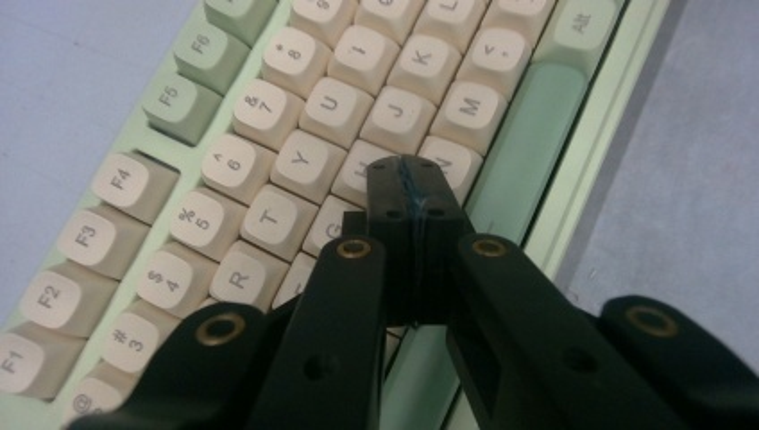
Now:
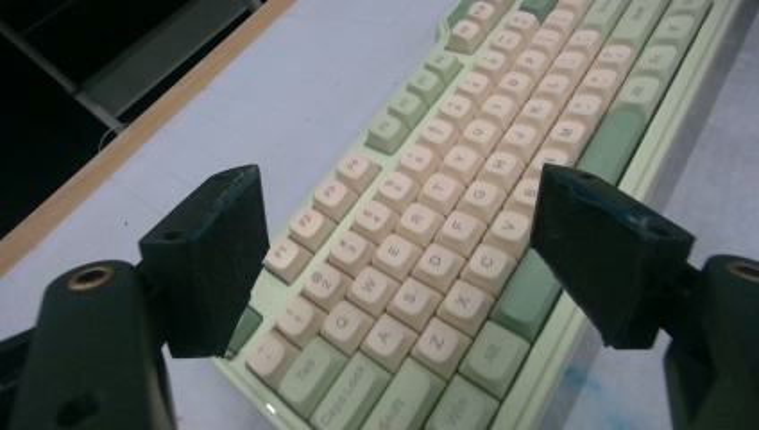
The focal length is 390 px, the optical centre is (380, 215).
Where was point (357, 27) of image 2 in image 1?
out of view
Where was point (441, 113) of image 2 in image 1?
[266, 67]
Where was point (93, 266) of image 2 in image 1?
on the gripper
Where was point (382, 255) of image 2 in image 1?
hidden
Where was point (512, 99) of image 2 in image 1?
[385, 34]
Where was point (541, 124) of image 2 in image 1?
[431, 87]
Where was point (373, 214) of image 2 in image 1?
[164, 276]
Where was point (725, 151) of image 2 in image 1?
[684, 111]
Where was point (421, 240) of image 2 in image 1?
hidden
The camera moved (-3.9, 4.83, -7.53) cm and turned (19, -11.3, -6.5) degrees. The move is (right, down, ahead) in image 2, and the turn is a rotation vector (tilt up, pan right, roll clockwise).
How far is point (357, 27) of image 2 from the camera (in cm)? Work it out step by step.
In image 1: out of view, so can't triangulate
Depth ≈ 35.3 cm
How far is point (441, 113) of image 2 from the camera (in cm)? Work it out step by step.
In image 1: (266, 67)
Lens distortion: small
Without the rotation = (266, 67) rotated by (-19, 11.3, 6.5) degrees = (360, 199)
Shift in y = 199 - 113 = 86 px
Pixels from centre = 199 - 215 = -16 px
Depth = (focal length · move down - pixels from centre · move ahead) / shift = (390 · 4.83 - (-16) · (-7.53)) / 86 = (1883.7 - 120.48) / 86 = 1763.22 / 86 = 20.5 cm
